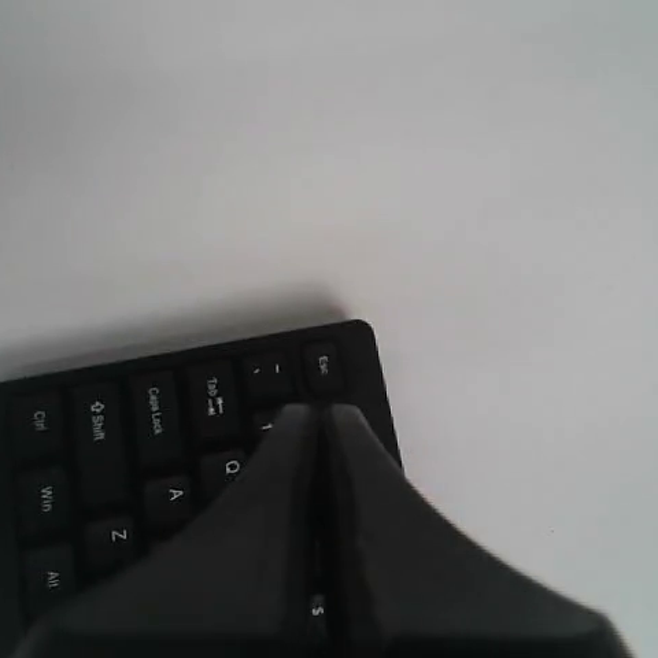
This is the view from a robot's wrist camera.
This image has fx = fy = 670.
To bring the tool in line with the keyboard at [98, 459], nudge it left.
The estimated depth of the keyboard from the camera is 0.220 m.
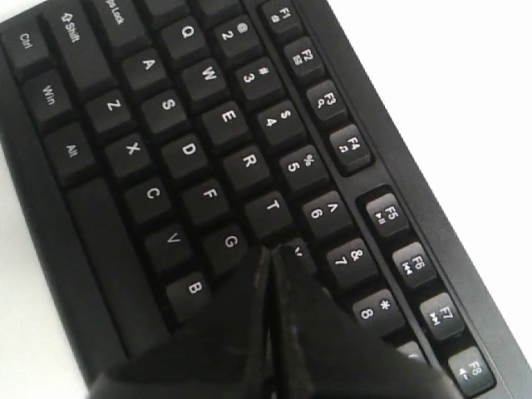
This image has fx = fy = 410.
To bring the tool in line with the keyboard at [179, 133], nudge it left.
The estimated depth of the keyboard from the camera is 0.157 m.
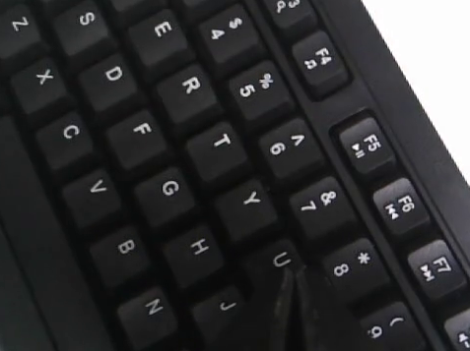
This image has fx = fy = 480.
To bring the tool in line with the keyboard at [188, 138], nudge it left.
The estimated depth of the keyboard from the camera is 0.141 m.
